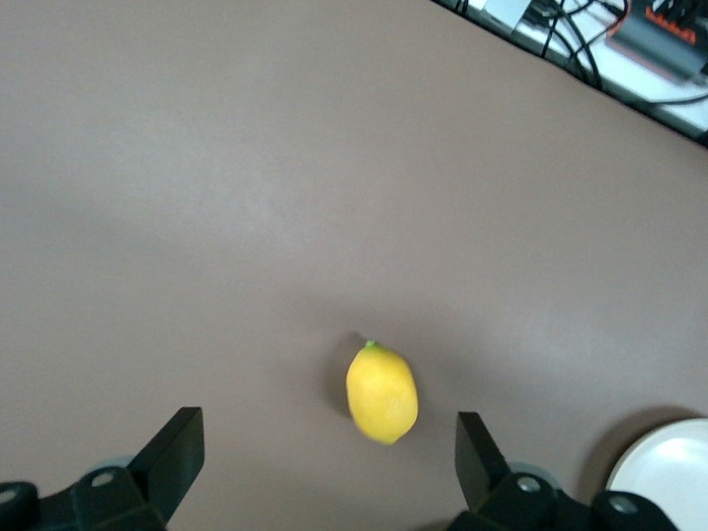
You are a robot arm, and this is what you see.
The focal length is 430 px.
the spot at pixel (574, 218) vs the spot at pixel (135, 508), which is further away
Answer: spot at pixel (574, 218)
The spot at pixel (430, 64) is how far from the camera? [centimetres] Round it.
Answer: 43
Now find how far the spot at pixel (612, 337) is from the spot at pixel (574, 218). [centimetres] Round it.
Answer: 13
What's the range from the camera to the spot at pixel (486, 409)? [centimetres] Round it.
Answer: 44
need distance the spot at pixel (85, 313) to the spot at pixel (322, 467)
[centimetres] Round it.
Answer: 28
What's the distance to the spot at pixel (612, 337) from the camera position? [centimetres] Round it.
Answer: 45
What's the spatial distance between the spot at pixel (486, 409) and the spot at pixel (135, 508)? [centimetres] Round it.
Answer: 40
